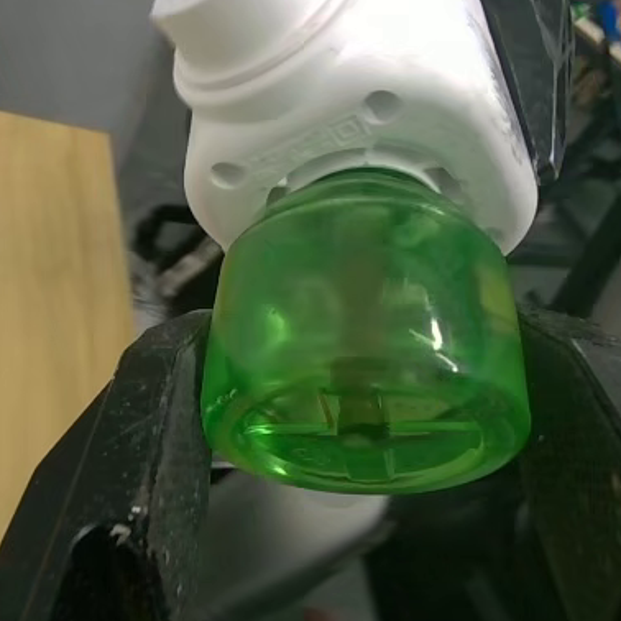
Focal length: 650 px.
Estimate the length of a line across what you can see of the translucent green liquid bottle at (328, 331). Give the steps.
Physical size ≈ 3.8 cm
Endpoints: (211, 331), (516, 331)
Size in the image = 516 - 211 = 305 px
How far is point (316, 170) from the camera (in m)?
0.095
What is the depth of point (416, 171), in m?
0.095
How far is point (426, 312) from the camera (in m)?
0.074
